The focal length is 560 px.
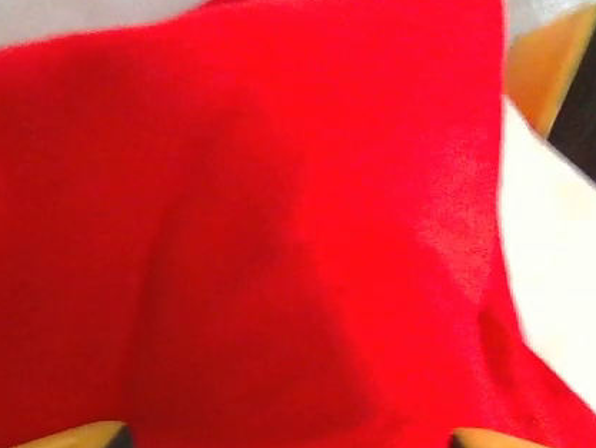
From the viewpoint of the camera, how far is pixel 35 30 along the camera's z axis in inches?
4.05

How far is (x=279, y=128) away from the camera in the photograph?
0.127 metres

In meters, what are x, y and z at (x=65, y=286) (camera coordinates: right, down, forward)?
(-0.041, 0.011, 0.098)

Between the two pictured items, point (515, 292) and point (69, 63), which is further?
point (515, 292)

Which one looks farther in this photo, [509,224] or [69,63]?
[509,224]

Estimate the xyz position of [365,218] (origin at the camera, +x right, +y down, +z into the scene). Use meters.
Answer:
(0.017, -0.001, 0.145)

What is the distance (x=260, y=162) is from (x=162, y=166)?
2.3 centimetres

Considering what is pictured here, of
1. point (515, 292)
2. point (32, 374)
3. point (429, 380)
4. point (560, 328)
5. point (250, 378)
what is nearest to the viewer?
point (32, 374)

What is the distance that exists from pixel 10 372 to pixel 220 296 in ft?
0.138

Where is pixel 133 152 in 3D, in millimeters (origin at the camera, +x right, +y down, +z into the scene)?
(-31, -13, 106)

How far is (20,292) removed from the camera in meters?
0.094

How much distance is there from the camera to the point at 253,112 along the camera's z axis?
122mm

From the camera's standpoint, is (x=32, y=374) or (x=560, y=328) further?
(x=560, y=328)

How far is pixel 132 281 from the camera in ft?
0.351

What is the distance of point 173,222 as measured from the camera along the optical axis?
0.113 m

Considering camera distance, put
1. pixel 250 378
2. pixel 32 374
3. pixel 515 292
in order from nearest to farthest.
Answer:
pixel 32 374 < pixel 250 378 < pixel 515 292

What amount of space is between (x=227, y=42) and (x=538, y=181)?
0.168 meters

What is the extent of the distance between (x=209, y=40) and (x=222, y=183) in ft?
0.097

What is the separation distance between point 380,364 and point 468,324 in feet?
0.180

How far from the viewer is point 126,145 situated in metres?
0.105

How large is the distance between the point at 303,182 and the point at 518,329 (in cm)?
12.9

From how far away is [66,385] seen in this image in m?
0.097

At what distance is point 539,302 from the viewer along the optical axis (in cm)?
23.3
